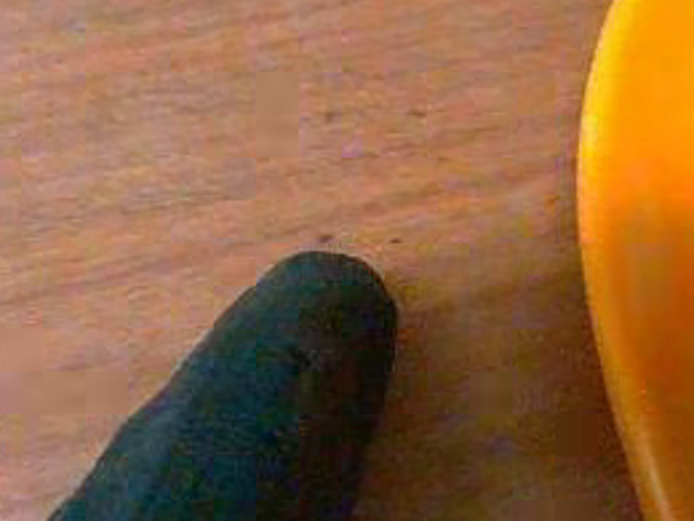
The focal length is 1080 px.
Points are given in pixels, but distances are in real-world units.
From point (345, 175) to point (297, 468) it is 0.052 m.
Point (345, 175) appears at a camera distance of 0.121 m.
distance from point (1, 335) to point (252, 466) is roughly 0.050 m
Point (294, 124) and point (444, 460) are 0.043 m apart.
